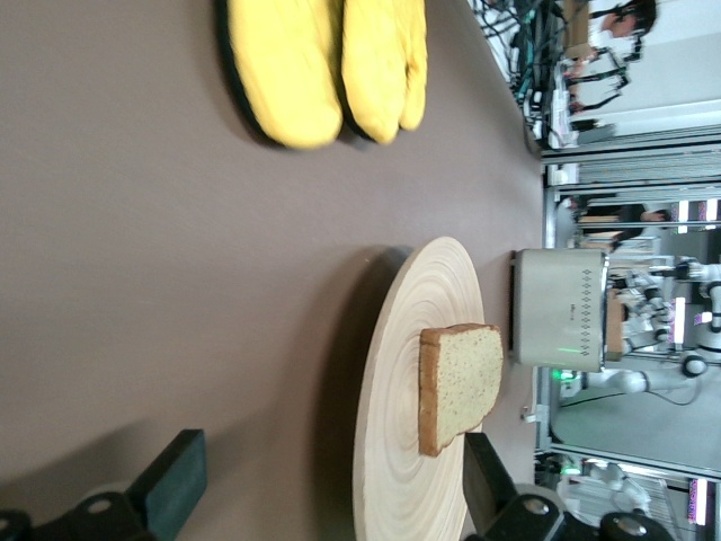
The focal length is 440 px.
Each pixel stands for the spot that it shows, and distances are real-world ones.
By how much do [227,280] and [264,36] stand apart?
0.113 meters

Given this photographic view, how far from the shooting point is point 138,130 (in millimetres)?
162

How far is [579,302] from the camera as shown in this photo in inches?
32.01

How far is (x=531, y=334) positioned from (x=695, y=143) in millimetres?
823

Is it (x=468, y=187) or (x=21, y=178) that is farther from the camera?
(x=468, y=187)

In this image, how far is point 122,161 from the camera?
6.17 inches

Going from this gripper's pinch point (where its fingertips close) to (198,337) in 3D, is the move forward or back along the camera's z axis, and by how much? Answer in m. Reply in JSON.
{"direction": "forward", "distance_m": 0.026}

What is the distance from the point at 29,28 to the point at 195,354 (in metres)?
0.126

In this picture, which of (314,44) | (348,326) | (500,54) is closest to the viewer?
(314,44)

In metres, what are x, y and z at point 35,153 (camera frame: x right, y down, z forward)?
(-0.100, -0.037, 0.132)

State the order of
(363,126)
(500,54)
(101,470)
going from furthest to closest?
(500,54), (363,126), (101,470)

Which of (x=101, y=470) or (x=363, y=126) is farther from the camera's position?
(x=363, y=126)

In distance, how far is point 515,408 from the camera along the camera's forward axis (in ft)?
3.384

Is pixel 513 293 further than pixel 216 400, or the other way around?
pixel 513 293

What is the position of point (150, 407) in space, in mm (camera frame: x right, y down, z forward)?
(-83, 52, 169)

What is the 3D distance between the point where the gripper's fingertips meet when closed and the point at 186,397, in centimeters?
6.9

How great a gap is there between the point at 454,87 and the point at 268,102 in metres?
0.387

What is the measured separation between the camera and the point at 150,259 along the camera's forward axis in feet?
0.552

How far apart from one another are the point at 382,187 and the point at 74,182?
24.0 centimetres

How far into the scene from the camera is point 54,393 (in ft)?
0.455

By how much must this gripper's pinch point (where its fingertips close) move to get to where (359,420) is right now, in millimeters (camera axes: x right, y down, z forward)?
(8, 21, 85)

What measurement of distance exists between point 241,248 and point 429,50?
0.342 meters

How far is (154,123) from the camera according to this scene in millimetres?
168

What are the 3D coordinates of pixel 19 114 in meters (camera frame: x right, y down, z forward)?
(-0.102, -0.048, 0.129)

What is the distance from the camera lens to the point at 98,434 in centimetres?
15.2

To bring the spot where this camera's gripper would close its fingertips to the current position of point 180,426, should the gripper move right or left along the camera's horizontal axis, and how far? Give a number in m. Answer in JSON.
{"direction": "left", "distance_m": 0.067}

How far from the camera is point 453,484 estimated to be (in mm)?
446
